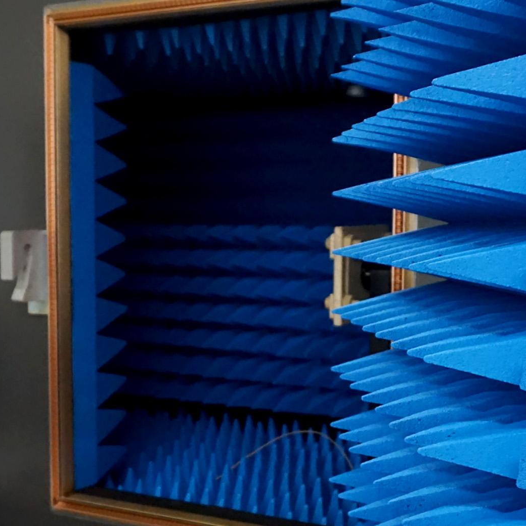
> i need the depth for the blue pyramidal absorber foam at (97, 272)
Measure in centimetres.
129.0cm
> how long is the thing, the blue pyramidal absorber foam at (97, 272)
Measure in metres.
0.600m
